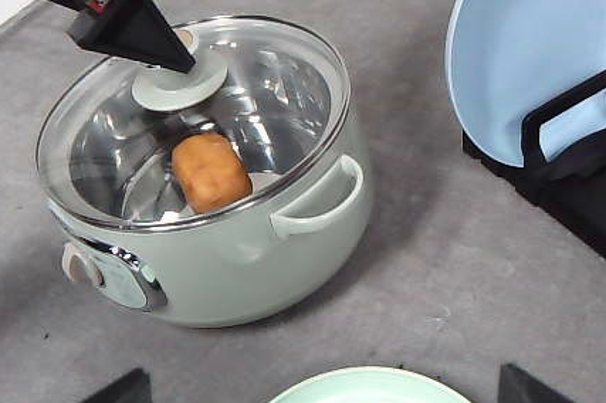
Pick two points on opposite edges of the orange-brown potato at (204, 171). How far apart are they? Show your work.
Actual size ≈ 4.9 cm
Edge pixels: (180, 183), (237, 157)
Apparent size = √((237 − 180)² + (183 − 157)²) = 63 px
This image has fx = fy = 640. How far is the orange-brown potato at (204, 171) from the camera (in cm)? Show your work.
Distance = focal length × actual size / apparent size = 640 × 4.9 / 63 = 49.8 cm
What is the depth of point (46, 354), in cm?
52.9
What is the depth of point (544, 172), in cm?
52.6
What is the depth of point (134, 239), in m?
0.416
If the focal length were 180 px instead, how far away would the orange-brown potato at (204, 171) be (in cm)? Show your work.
Distance = focal length × actual size / apparent size = 180 × 4.9 / 63 = 14.0 cm
